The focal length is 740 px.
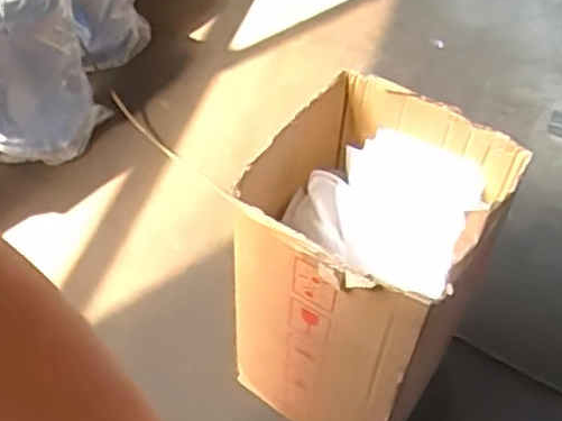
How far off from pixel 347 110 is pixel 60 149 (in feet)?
2.597

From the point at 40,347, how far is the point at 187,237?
1196 mm

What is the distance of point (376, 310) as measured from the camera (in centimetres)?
87.7

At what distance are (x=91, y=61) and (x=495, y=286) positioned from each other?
1.006 meters

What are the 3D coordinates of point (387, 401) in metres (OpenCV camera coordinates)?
(0.148, 0.265, 1.029)

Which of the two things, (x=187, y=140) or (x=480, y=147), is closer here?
(x=480, y=147)

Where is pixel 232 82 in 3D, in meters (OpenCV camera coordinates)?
(-0.121, -0.320, 1.841)

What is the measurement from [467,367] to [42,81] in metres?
1.018

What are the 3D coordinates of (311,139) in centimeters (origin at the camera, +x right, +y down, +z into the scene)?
(4.6, -10.8, 113.0)

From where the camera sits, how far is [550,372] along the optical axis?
1363mm

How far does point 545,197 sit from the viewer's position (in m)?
1.550

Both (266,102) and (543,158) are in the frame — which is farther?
(266,102)

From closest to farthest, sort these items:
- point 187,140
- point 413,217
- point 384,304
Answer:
point 384,304 → point 413,217 → point 187,140

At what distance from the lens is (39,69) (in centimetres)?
149.5

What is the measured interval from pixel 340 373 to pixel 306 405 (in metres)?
0.163

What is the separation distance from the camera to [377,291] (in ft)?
2.775

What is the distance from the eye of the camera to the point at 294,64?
1797 millimetres

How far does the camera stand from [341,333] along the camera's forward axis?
95.6 cm

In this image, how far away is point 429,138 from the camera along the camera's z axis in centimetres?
103.4

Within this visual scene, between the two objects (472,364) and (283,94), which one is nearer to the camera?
(472,364)

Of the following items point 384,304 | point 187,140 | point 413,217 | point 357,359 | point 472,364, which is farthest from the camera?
point 187,140

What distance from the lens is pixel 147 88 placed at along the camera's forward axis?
1.849 metres

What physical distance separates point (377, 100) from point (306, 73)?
31.14 inches
